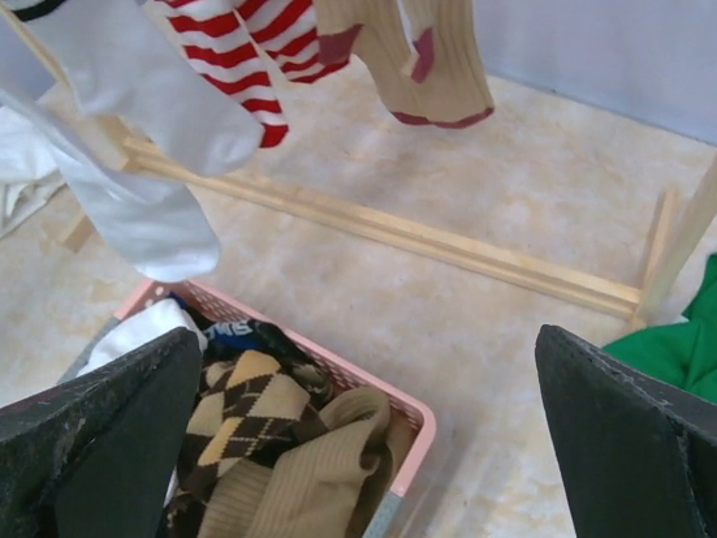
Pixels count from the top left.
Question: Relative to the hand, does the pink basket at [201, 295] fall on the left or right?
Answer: left

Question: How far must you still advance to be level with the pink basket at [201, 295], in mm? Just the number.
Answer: 230

